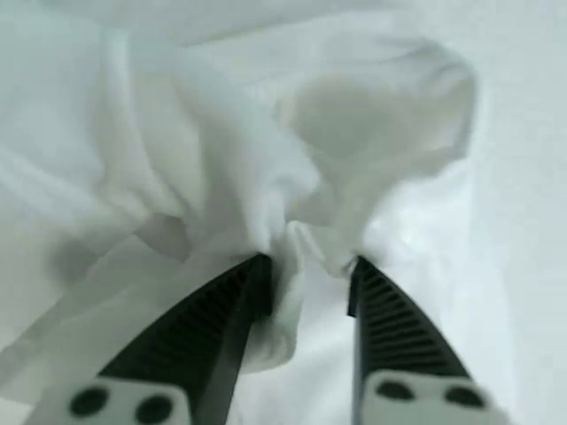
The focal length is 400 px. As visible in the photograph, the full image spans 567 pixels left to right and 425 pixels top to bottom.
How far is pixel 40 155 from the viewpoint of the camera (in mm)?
140

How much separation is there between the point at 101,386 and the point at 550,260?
15.8 centimetres

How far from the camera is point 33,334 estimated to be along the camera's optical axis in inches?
5.74

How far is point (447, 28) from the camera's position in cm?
14.7

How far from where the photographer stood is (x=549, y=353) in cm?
15.7

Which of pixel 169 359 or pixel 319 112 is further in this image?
pixel 319 112

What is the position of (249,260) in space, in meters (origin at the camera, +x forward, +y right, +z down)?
(0.133, -0.015, 0.016)

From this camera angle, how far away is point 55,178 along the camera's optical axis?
14.2 cm

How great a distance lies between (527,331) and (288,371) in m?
0.09

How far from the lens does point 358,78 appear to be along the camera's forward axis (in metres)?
0.15

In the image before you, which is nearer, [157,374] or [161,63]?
[157,374]

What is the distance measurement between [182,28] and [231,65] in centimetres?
2.1

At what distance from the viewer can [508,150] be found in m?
0.15

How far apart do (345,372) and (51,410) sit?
0.11m

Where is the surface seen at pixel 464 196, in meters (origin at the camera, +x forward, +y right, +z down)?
(0.150, 0.064, -0.006)

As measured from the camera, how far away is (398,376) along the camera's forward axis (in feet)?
0.26

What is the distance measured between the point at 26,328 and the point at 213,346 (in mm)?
98

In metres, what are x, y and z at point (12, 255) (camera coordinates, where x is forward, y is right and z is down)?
(0.146, -0.102, 0.016)

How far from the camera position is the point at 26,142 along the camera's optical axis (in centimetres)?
13.9

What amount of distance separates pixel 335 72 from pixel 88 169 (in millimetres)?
97
